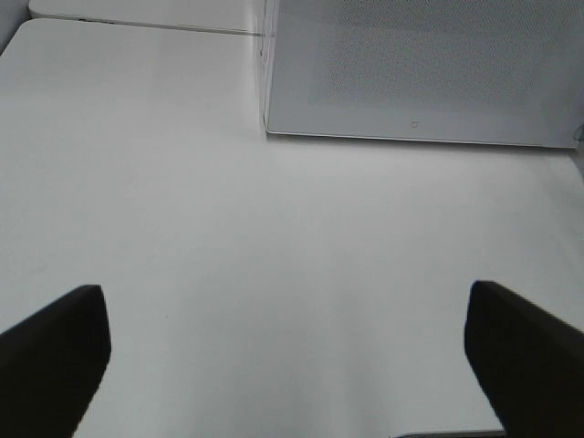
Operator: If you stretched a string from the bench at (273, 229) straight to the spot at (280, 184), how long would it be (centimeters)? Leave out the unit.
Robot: 6
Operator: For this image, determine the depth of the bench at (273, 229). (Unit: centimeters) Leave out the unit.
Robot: 44
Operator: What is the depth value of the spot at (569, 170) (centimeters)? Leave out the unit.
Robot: 53
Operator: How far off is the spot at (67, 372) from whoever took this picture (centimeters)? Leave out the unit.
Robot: 10
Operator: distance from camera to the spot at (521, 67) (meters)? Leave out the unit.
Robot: 0.45
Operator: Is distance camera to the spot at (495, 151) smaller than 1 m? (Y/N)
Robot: Y
